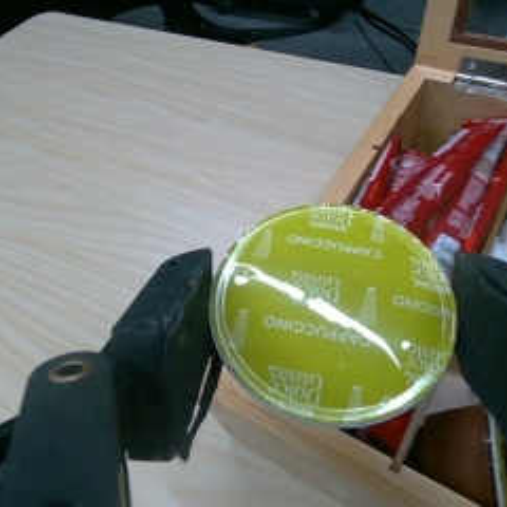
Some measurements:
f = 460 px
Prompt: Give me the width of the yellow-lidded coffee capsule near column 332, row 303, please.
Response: 4.9 centimetres

